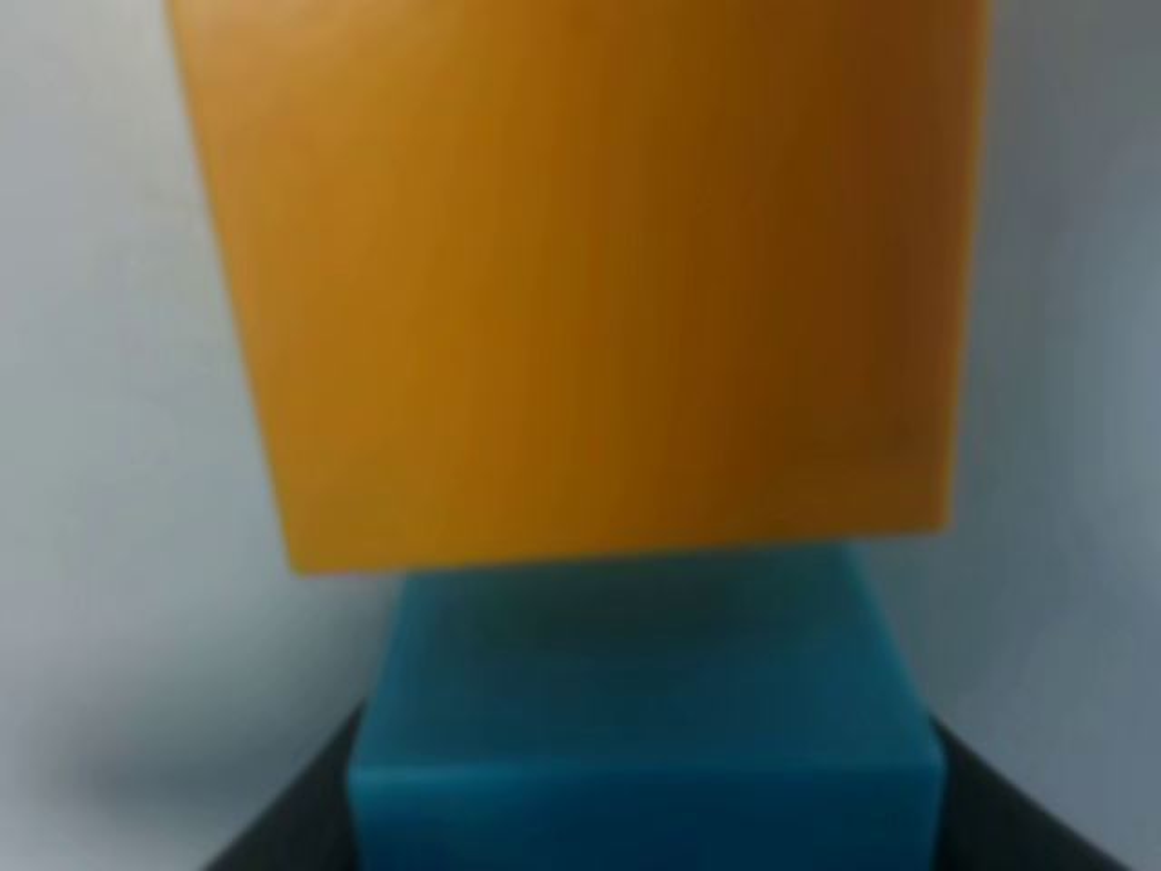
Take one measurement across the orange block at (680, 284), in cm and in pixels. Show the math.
Physical size ≈ 4.8 cm
Edge pixels: (231, 284), (964, 284)
Apparent size = 964 − 231 = 733 px
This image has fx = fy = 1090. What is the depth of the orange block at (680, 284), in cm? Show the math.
Distance from the camera = focal length × physical size ÷ apparent size = 1090 × 4.8 ÷ 733 = 7.1 cm
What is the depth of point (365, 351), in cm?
7.4
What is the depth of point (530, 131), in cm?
6.9
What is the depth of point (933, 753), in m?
0.086
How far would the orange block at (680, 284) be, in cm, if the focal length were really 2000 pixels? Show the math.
Distance from the camera = focal length × physical size ÷ apparent size = 2000 × 4.8 ÷ 733 = 13.1 cm
